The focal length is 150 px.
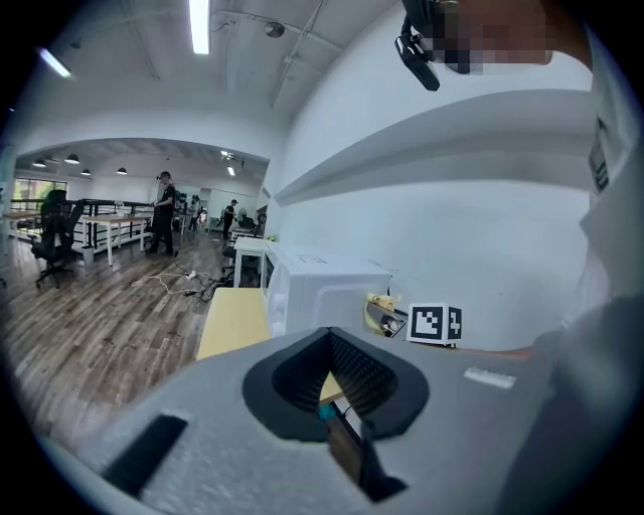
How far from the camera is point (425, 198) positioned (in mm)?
466

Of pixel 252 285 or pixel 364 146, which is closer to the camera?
pixel 364 146

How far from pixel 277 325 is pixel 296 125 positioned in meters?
2.584

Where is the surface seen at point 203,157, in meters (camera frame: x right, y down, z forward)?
(-4.095, -3.331, 3.776)

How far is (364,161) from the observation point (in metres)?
0.722

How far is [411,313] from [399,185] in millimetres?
535

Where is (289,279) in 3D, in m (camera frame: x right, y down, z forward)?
(-0.067, 0.044, 0.278)

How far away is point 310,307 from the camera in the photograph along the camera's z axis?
0.305 m

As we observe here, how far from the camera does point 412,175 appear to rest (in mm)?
510

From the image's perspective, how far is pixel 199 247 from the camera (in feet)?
11.526

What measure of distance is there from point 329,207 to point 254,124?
2457mm

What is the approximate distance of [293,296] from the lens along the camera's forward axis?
28.3cm

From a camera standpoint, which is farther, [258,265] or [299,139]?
[258,265]

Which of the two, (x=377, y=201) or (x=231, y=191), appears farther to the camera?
(x=231, y=191)

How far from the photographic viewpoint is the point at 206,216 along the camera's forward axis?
13.839 ft

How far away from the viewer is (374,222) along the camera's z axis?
0.667 meters

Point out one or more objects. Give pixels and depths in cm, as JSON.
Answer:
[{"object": "microwave", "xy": [322, 287], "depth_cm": 30.8}, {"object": "cloth", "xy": [379, 302], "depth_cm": 33.4}]

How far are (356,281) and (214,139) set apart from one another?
3011 millimetres
